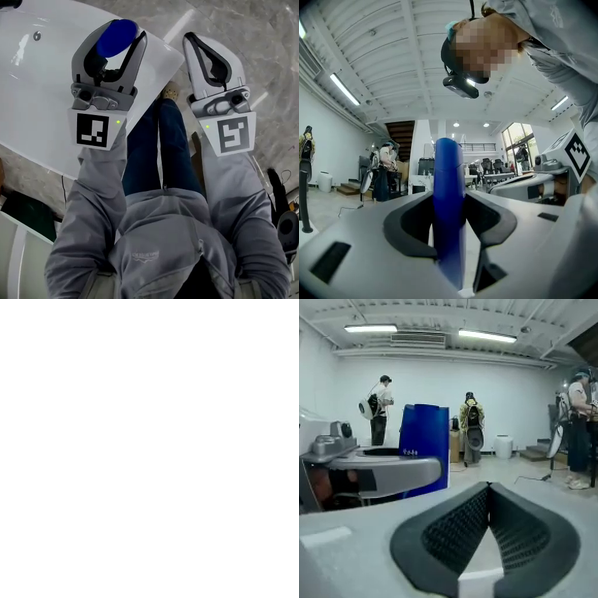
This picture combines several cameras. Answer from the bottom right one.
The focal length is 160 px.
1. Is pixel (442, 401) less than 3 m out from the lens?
No
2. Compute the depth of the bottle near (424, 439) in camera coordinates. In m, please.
It's roughly 0.165 m from the lens.
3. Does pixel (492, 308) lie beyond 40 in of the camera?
Yes
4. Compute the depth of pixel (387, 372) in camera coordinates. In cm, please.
Roughly 379.2 cm.
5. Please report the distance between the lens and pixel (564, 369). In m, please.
Somewhere near 3.400 m.
